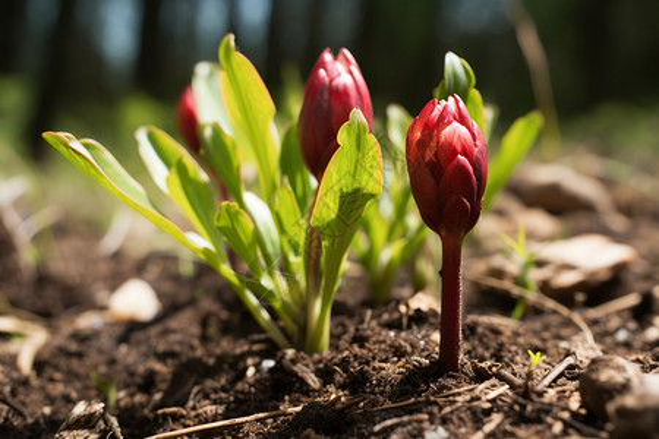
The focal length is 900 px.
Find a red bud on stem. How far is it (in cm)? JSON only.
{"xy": [447, 198], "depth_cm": 24.4}
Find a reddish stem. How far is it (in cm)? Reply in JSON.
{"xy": [451, 305], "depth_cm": 25.8}
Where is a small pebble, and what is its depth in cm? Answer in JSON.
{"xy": [133, 302], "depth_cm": 40.4}
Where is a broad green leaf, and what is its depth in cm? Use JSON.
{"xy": [346, 195], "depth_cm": 26.2}
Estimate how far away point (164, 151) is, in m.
0.32
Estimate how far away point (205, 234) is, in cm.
30.9
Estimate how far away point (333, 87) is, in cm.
27.1
